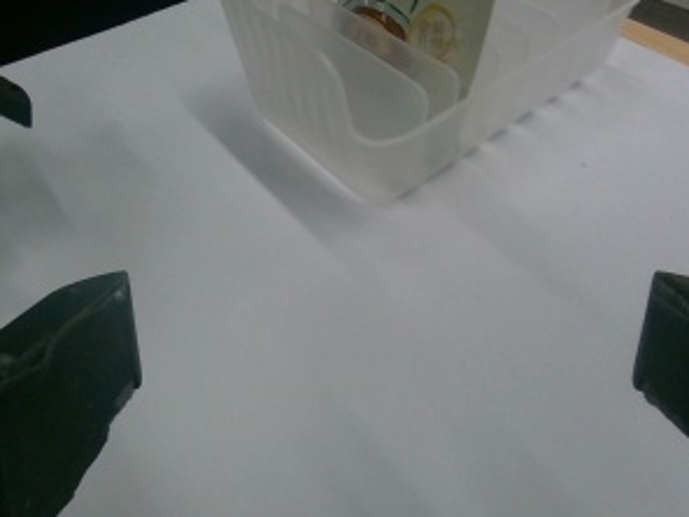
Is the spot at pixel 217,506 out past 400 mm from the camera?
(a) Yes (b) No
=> b
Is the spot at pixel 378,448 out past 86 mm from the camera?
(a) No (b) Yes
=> b
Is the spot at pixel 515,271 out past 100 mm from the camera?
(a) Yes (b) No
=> a
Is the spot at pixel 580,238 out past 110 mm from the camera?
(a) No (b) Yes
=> b
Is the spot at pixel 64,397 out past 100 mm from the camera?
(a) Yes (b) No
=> b
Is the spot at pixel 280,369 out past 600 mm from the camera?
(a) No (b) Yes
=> a
